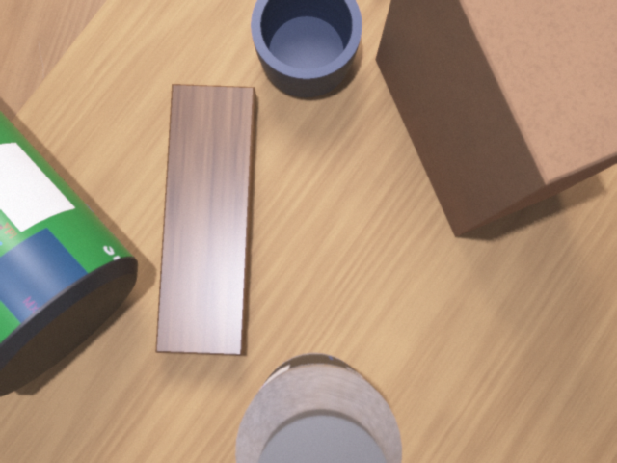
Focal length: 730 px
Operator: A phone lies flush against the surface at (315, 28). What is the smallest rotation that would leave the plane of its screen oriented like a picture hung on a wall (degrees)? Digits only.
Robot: 90
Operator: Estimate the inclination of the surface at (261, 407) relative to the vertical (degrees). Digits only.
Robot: 20
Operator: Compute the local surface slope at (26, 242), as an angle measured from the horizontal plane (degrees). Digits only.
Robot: 29
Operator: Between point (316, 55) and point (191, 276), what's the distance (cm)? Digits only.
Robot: 11.0
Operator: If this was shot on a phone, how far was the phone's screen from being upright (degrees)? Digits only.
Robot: 83
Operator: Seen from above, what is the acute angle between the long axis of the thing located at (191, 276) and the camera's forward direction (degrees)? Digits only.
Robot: 0
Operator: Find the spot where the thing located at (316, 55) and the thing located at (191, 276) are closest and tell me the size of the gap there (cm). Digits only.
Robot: 0.8
